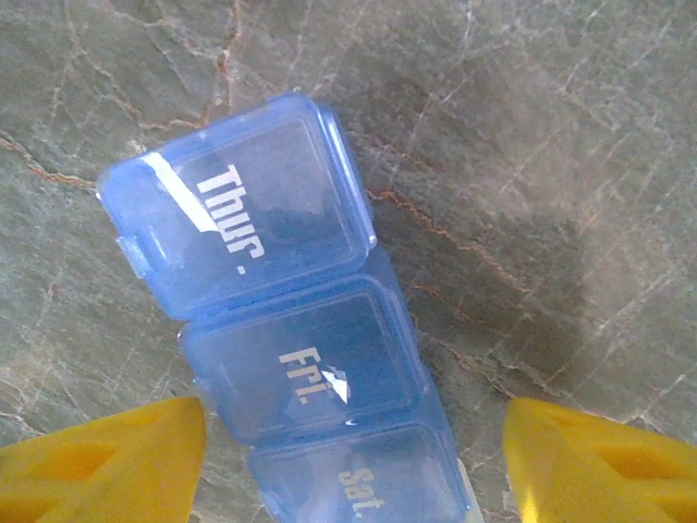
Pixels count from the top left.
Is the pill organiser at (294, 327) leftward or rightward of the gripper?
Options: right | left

left

